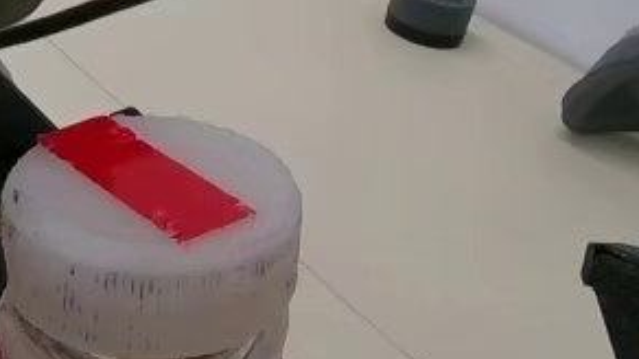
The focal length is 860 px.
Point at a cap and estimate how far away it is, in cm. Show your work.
Location: (117, 281)
Edge pixels: (3, 237), (298, 237)
Apparent span = 298 − 3 = 295 px
Real span ≈ 3.8 cm
Distance = focal length × real span / apparent span = 860 × 3.8 / 295 = 11.1 cm
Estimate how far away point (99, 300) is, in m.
0.102
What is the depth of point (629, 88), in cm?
51.5
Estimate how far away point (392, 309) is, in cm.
37.9
